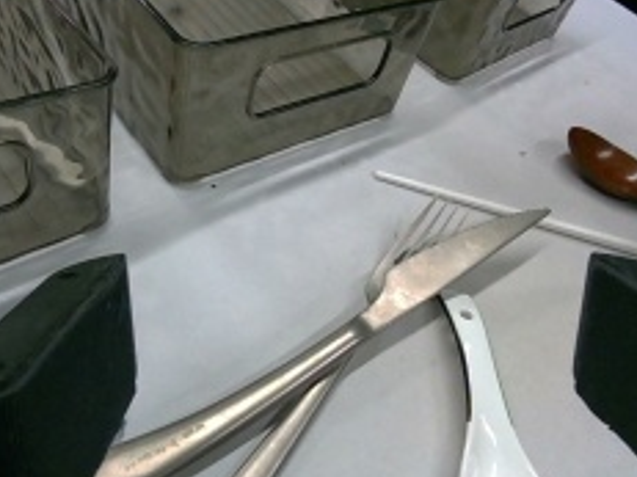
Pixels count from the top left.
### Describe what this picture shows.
A knife lies across a fork on a white surface, with a white spoon, a thin white stick, a brown wooden-looking object and some see-through bins around them, and dark gripper fingers at the sides.

### From the camera's point of view, is the steel fork at (277, 467) more than 8 centimetres away?
Yep.

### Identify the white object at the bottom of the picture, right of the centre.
It is a white spoon with a small hole in the end of its handle.

### what's the real distance the steel fork at (277, 467) to the steel knife at (332, 340)
Roughly is fine. Say it as you would aloud.
Five centimetres.

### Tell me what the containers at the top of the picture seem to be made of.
Clear, tinted plastic

### Does the camera see the steel knife at (332, 340) from a shorter distance than point (412, 166)?
Yep.

